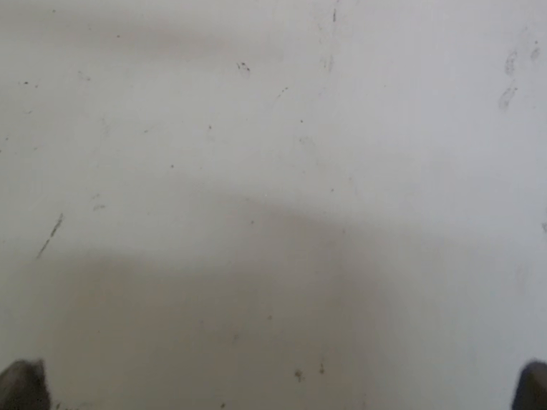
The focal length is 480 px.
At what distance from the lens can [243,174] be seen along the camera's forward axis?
0.161m

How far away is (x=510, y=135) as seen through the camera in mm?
172

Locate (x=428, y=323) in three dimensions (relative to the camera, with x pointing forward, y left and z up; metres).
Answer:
(0.148, -0.046, -0.031)

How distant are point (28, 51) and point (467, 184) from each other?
0.539ft

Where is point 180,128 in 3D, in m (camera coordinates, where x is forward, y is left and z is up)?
(0.165, 0.032, 0.026)

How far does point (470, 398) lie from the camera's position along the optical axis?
0.467 feet

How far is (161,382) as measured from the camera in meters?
0.140

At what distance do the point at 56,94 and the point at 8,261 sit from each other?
0.055 m

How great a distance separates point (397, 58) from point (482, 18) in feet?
0.147

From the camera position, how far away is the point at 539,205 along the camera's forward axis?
163mm

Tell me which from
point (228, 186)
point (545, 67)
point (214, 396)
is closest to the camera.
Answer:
point (214, 396)

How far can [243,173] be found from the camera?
16.1cm

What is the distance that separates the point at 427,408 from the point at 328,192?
2.49 inches

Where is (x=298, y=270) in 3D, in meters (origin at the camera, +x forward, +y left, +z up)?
(0.151, -0.008, -0.017)

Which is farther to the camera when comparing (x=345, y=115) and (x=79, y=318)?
(x=345, y=115)

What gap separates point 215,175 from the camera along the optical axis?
0.526ft

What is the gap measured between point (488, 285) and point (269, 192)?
0.073m

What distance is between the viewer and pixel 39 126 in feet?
0.534

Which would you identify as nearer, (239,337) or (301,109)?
(239,337)

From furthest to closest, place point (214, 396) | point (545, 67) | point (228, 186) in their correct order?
1. point (545, 67)
2. point (228, 186)
3. point (214, 396)

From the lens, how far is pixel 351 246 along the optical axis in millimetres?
155

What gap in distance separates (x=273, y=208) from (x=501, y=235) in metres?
0.075

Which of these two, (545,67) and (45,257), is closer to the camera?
(45,257)
